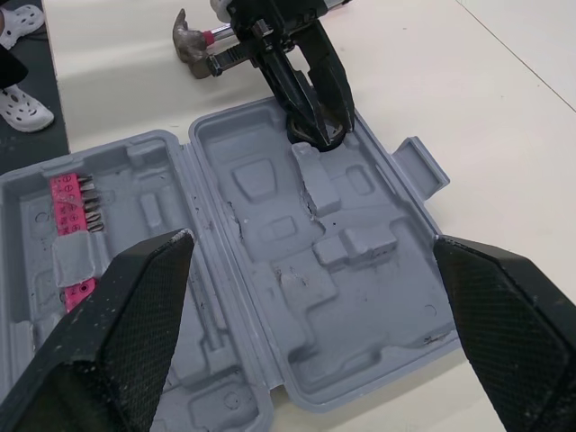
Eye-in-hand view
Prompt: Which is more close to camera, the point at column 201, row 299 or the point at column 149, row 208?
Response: The point at column 201, row 299 is in front.

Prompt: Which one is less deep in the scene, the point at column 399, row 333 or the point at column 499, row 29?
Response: The point at column 399, row 333 is the nearer one.

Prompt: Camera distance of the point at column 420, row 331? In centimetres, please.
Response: About 19.6 centimeters from the camera.

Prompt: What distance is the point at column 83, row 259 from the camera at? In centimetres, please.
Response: The depth is 20.0 centimeters.

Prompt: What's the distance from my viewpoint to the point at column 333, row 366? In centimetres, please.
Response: 18.5 centimeters or so.

